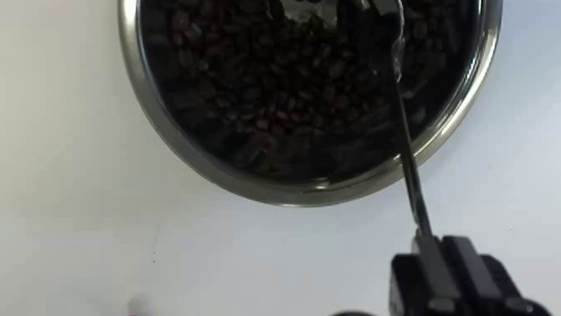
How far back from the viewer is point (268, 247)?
1.417 feet

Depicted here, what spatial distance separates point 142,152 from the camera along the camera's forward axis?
1.308 ft

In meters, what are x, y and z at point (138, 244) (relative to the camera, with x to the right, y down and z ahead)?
(-0.094, 0.058, 0.414)

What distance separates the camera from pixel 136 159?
0.40 meters

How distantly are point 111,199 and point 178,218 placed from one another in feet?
0.14

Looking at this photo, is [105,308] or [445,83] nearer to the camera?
[445,83]

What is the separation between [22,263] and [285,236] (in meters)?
0.17

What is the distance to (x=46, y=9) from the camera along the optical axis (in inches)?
14.48

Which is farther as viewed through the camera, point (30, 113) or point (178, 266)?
point (178, 266)

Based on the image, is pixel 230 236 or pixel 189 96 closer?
pixel 189 96

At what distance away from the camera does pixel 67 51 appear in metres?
0.38

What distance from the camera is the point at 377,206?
43.8 centimetres

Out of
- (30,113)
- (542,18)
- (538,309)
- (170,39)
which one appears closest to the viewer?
(538,309)

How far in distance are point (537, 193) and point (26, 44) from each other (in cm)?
36.5

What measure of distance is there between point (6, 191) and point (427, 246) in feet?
1.02

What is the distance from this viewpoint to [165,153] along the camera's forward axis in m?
0.40

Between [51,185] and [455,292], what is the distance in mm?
317

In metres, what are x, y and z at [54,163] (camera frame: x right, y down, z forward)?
(-0.139, 0.004, 0.392)

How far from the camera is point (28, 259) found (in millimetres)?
404

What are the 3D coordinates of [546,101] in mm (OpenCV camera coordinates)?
(192, -41, 435)

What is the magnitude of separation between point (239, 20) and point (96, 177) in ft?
0.45

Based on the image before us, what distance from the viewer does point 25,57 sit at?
373mm

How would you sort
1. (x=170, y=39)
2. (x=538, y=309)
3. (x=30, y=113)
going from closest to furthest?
(x=538, y=309) < (x=170, y=39) < (x=30, y=113)
